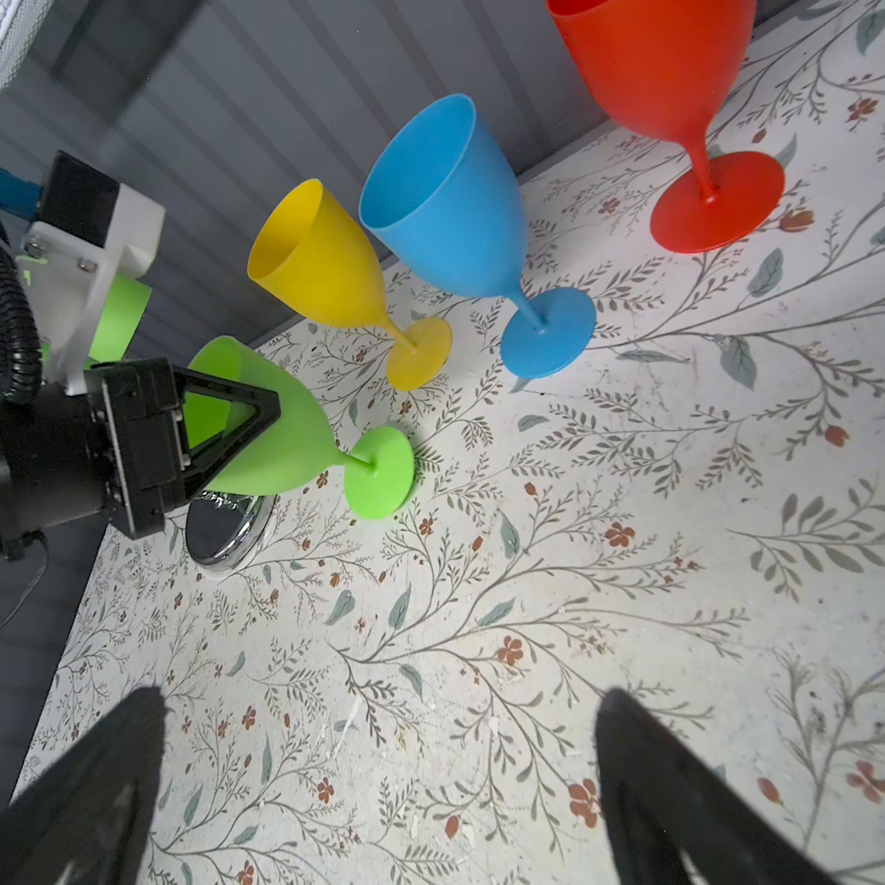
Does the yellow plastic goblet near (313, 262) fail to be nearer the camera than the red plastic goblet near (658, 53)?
Yes.
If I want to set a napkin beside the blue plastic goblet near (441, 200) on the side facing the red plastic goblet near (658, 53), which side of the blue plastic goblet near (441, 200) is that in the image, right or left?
Right.
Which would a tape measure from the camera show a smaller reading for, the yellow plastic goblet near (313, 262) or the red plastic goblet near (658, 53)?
The red plastic goblet.
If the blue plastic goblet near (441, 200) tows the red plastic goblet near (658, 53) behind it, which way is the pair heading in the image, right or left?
Left.
